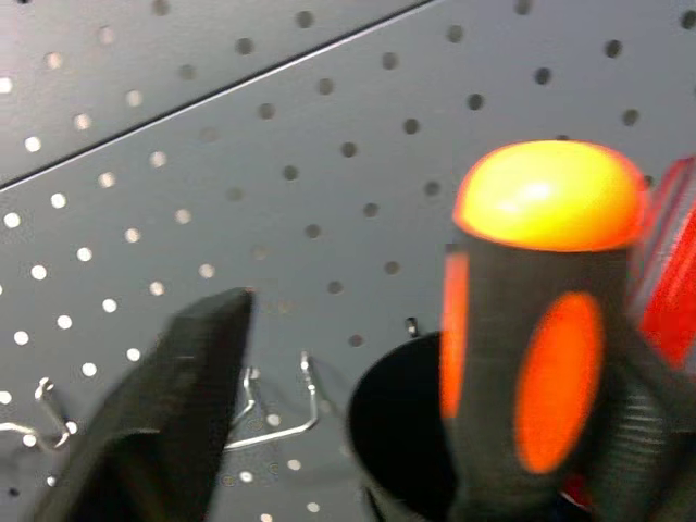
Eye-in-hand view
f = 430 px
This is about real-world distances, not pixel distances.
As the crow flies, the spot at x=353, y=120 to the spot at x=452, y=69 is 47 millimeters.
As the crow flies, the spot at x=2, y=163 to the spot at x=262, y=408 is 177 millimeters.
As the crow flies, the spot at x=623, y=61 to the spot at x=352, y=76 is 112 millimeters.
